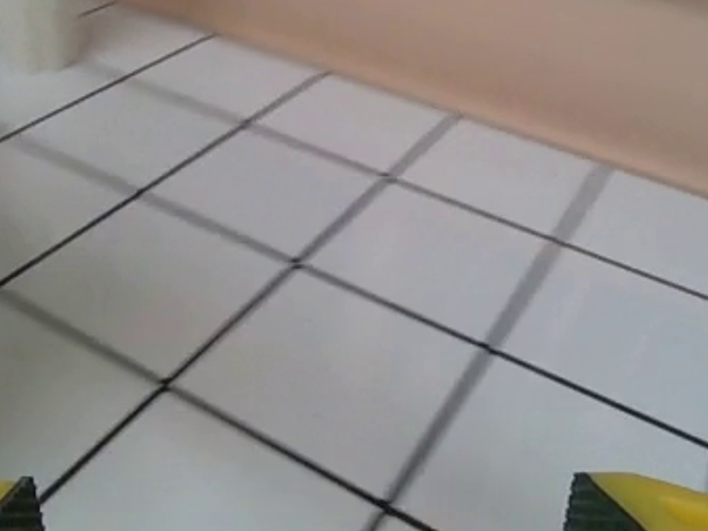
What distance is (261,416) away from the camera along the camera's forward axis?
32.5 centimetres

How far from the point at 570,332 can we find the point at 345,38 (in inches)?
12.19

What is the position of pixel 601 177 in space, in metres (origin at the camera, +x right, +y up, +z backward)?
(0.147, 0.053, -0.505)

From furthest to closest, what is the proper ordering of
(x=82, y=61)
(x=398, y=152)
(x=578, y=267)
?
(x=82, y=61) > (x=398, y=152) > (x=578, y=267)

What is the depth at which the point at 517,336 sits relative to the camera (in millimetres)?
381

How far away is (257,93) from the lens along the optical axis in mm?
543

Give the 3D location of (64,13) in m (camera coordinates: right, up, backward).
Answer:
(-0.190, 0.165, -0.523)

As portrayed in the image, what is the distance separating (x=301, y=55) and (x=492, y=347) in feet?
1.049

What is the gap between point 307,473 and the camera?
30.6 centimetres

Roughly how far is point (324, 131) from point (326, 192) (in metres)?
0.071

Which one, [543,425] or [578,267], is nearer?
[543,425]

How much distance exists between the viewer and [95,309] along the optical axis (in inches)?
14.20

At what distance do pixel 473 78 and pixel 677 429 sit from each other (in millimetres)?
300

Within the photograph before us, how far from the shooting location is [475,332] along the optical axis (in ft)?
1.248

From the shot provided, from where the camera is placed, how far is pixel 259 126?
50.7 cm

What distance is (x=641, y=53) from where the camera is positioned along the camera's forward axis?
0.512m

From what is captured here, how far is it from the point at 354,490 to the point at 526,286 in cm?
15.4

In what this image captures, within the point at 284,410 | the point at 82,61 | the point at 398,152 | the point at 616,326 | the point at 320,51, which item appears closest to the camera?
the point at 284,410

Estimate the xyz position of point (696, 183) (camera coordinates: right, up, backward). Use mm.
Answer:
(212, 52, -530)

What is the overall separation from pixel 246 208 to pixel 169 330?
103mm

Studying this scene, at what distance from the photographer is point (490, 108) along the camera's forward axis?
22.69 inches

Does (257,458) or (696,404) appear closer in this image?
(257,458)

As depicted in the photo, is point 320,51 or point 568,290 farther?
point 320,51
